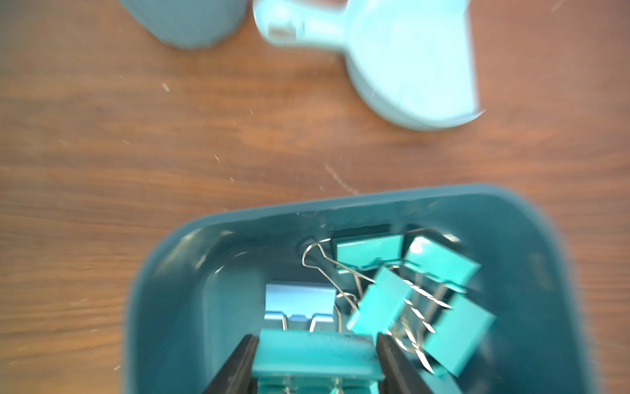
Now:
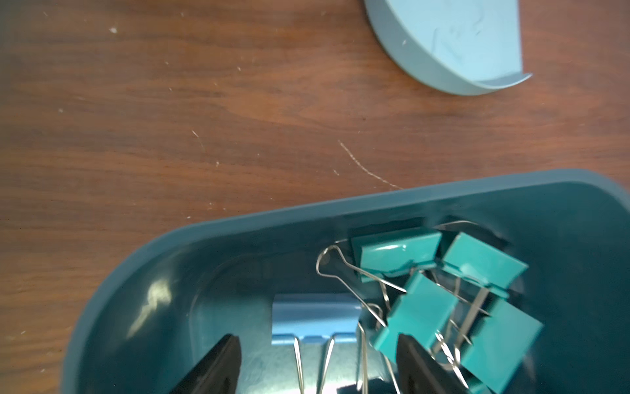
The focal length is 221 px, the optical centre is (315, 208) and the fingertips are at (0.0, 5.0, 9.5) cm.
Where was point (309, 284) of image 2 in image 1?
[296, 273]
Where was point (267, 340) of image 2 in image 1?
[261, 317]
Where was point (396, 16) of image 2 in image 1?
[366, 75]
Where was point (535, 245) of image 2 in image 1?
[487, 249]
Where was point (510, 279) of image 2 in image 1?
[463, 276]
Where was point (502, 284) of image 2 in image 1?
[457, 281]
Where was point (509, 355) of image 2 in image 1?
[464, 341]
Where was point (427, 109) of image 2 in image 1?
[397, 141]
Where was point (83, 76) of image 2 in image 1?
[143, 119]
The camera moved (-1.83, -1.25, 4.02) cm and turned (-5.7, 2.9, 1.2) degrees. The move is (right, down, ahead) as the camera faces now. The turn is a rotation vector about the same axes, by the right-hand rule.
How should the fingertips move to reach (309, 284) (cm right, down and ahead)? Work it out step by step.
Same point in image 1: (296, 273)
Lens distortion: small
With the camera's turn undone = (296, 273) rotated by (5.7, -2.9, -1.2) degrees = (286, 250)
Shift in y = 250 - 284 = -34 px
Pixels from centre = 250 - 208 = 42 px
Depth = (focal length * move down - pixels from centre * move ahead) / shift = (221 * (-1.25) - 42 * 4.02) / (-34) = (-276.25 - 168.84) / (-34) = -445.09 / (-34) = 13.1 cm
Right of the camera ~ -0.4 cm
Down from the camera ~ 4.2 cm
From the fingertips = (right, down, depth) - fingertips = (-0.4, 4.2, 13.1) - (0.0, 5.0, 9.5) = (-0.4, -0.8, 3.6) cm
Between the fingers? no
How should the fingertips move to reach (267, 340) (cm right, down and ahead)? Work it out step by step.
Same point in image 1: (261, 317)
Lens distortion: small
With the camera's turn undone = (261, 317) rotated by (5.7, -2.9, -1.2) degrees = (254, 293)
Shift in y = 293 - 340 = -47 px
Pixels from centre = 293 - 208 = 85 px
Depth = (focal length * move down - pixels from centre * move ahead) / shift = (221 * (-1.25) - 85 * 4.02) / (-47) = (-276.25 - 341.7) / (-47) = -617.95 / (-47) = 13.1 cm
Right of the camera ~ -2.8 cm
Down from the camera ~ 7.3 cm
From the fingertips = (right, down, depth) - fingertips = (-2.8, 7.3, 13.1) - (0.0, 5.0, 9.5) = (-2.8, 2.3, 3.6) cm
Between the fingers? no
